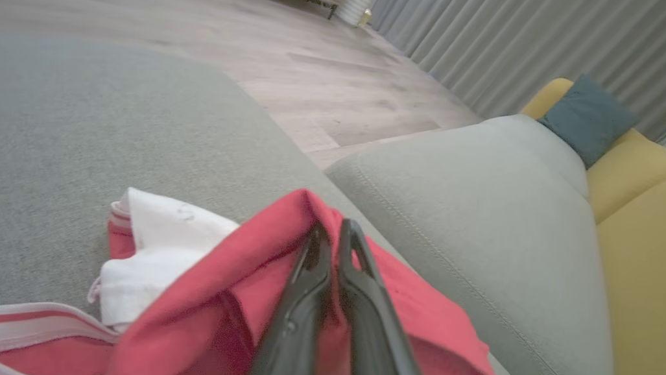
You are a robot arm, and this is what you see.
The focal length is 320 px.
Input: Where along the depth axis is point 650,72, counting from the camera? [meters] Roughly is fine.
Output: Looks like 2.52 m.
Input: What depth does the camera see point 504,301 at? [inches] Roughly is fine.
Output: 17 in from the camera.
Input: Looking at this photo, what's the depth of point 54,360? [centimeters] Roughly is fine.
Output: Somewhere near 14 cm.
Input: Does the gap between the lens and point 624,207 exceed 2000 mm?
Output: no
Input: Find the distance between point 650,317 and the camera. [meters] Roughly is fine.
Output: I'd estimate 0.55 m.
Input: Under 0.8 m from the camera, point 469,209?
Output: yes
